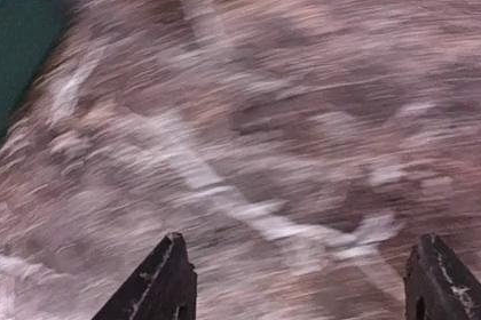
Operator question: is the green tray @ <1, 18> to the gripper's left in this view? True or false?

true

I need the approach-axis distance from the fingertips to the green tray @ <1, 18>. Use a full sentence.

The axial distance from the jaws to the green tray @ <1, 18> is 16.3 cm.

